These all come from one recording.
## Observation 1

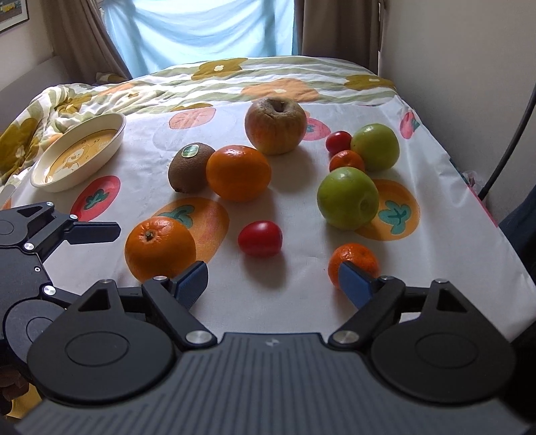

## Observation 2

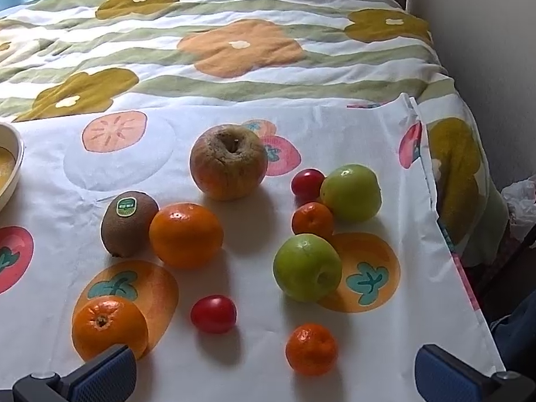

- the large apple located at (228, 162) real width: 7 cm
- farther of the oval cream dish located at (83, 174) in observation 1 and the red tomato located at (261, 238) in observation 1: the oval cream dish
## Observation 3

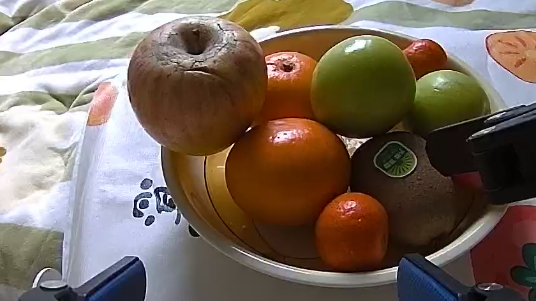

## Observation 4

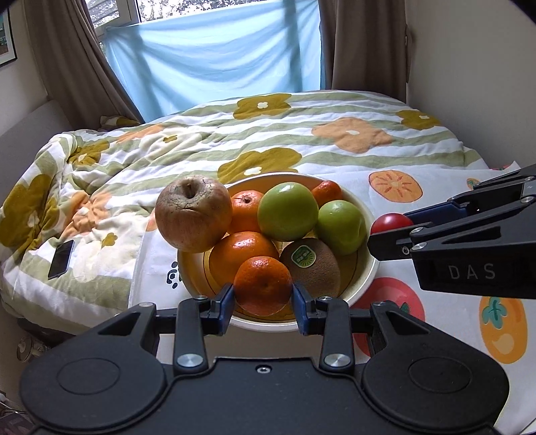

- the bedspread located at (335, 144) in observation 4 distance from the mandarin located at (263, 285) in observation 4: 73 cm
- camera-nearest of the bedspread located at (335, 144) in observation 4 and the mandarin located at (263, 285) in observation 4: the mandarin
